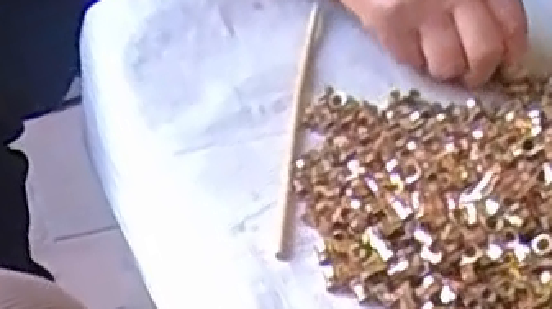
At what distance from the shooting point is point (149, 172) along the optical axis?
52.3 cm

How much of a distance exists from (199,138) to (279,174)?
2.00 inches

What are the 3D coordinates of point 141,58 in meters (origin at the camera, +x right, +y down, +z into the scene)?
(-0.080, -0.058, 0.577)

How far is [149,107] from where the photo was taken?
552 millimetres

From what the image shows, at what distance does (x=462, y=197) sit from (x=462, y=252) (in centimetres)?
3.0

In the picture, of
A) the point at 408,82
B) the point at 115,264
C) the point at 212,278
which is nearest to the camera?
the point at 212,278

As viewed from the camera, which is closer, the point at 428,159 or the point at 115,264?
the point at 428,159

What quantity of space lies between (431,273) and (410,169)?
0.065 m

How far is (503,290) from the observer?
46.1cm

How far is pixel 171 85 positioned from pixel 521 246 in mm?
218

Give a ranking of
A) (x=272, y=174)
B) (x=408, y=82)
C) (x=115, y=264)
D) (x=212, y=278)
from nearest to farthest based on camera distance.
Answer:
1. (x=212, y=278)
2. (x=272, y=174)
3. (x=408, y=82)
4. (x=115, y=264)

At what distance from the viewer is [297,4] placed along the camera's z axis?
0.636m

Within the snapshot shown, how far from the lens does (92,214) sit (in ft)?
3.502

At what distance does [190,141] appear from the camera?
1.742 ft

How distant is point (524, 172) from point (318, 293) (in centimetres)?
12.2

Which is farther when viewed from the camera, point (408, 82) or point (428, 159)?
point (408, 82)

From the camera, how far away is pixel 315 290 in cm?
46.5

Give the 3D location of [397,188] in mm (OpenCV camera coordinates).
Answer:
(61, 18, 500)

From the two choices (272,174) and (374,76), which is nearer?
(272,174)

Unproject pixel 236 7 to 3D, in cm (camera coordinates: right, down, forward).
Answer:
(-2.6, -9.5, 63.1)

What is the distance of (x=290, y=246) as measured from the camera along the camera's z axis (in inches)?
19.02

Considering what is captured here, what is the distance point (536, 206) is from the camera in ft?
1.566

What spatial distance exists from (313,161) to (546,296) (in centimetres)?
14.1
